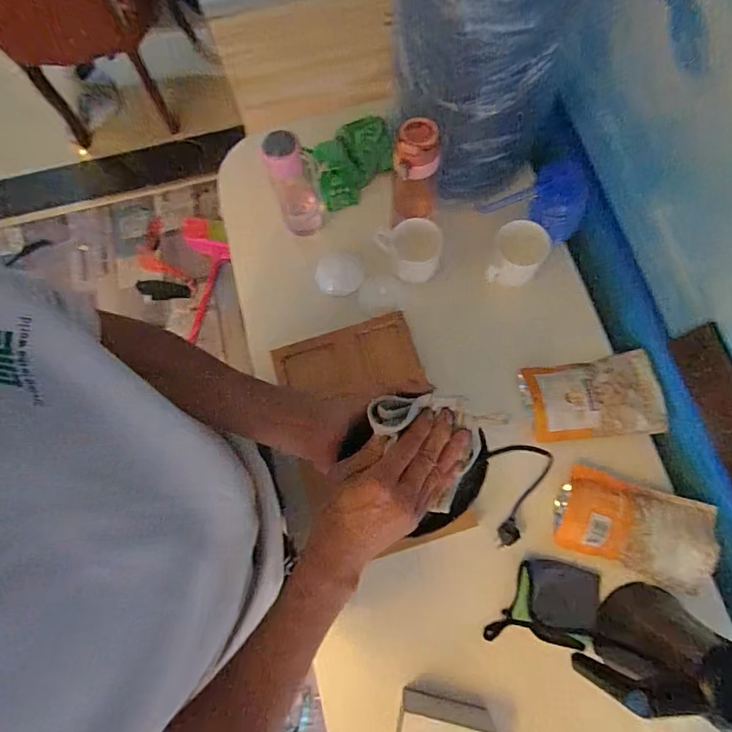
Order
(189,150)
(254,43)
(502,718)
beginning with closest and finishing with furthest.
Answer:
(502,718), (254,43), (189,150)

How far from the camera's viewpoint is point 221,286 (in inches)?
67.07

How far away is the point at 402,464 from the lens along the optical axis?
397 millimetres

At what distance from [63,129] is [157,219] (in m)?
0.701

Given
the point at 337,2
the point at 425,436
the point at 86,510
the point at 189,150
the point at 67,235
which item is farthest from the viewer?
the point at 189,150

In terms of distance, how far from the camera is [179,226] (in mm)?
1743

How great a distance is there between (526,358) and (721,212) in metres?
0.332

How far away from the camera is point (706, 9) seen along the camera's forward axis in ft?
1.619

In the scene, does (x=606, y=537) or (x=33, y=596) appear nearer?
(x=33, y=596)

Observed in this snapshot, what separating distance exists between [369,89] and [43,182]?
158.3cm

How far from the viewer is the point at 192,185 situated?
69.04 inches

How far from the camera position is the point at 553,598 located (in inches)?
25.85

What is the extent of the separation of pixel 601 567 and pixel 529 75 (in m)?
0.709

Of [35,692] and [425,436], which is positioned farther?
[425,436]

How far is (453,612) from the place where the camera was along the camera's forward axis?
685 mm

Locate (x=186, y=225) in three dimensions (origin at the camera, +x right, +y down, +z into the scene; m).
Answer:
(-0.695, -0.544, 1.736)

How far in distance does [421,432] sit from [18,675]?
0.302 metres

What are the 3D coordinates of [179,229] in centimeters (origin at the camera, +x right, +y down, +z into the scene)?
(-72.8, -53.1, 174.3)

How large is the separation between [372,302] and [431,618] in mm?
524

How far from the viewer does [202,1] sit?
4.224 ft

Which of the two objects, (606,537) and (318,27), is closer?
(606,537)

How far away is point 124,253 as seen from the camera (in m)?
1.735

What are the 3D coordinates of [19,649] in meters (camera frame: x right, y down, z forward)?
(-0.154, 0.126, 0.199)
